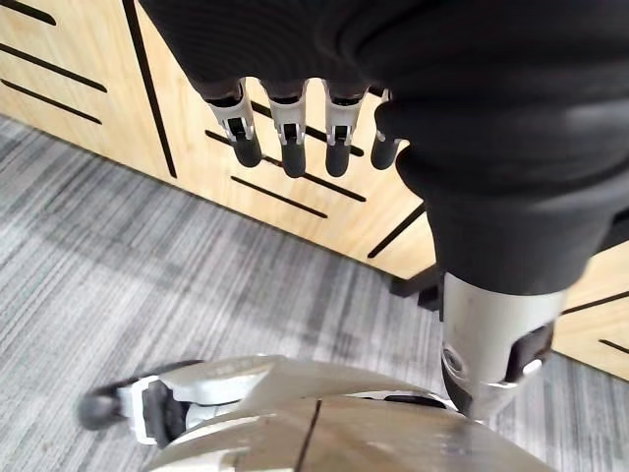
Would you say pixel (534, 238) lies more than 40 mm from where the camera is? yes
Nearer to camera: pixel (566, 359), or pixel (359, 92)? pixel (359, 92)
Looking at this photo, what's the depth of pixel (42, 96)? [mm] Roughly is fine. 503
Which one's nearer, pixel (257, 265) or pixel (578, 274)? pixel (578, 274)
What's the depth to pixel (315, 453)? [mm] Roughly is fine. 140
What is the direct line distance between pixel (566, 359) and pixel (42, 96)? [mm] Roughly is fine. 1260
